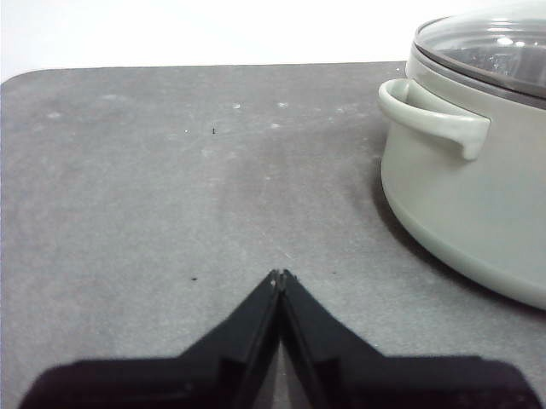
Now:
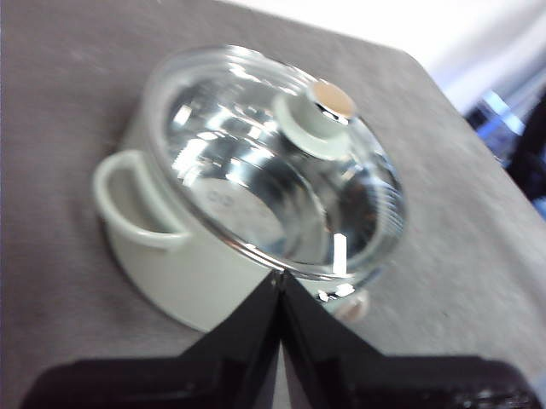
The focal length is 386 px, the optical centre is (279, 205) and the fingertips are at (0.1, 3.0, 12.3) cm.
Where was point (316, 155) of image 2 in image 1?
out of view
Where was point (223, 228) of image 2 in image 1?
[534, 89]
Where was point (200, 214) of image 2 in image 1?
[500, 85]
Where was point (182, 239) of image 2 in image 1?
[481, 126]
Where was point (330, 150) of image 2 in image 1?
out of view
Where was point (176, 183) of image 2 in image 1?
[462, 68]
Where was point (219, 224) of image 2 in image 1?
[527, 87]
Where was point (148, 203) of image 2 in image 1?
[432, 104]
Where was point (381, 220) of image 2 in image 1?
out of view
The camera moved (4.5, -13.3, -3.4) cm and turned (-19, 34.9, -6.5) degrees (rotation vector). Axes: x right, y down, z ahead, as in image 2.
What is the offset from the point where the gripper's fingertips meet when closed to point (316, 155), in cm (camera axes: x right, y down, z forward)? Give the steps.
In image 1: out of view, so can't triangulate
Depth by eye ≈ 28.6 cm
Right of the camera = (x - centre x) * depth / focal length = (316 - 279) * 28.6 / 386 = 2.7 cm
Down from the camera = (y - centre y) * depth / focal length = (155 - 205) * 28.6 / 386 = -3.7 cm
From the fingertips = (right, down, depth) - fingertips = (2.7, -3.7, 28.6) - (0.1, 3.0, 12.3) = (2.6, -6.7, 16.3) cm
Between the fingers? no
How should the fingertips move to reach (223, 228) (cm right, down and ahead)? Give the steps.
In image 1: (534, 89)
Lens distortion: small
Without the rotation = (534, 89) rotated by (19, -34.9, 6.5) degrees = (300, -17)
Shift in y = -17 - 228 = -245 px
Pixels from centre = -17 - 205 = -222 px
Depth = (focal length * move down - pixels from centre * move ahead) / shift = (386 * (-13.3) - (-222) * (-3.4)) / (-245) = (-5133.8 - 754.8) / (-245) = -5888.6 / (-245) = 24.0 cm
Right of the camera = (x - centre x) * depth / focal length = (223 - 279) * 24.0 / 386 = -3.5 cm
Down from the camera = (y - centre y) * depth / focal length = (228 - 205) * 24.0 / 386 = 1.4 cm
From the fingertips = (right, down, depth) - fingertips = (-3.5, 1.4, 24.0) - (0.1, 3.0, 12.3) = (-3.6, -1.6, 11.7) cm
Between the fingers? no
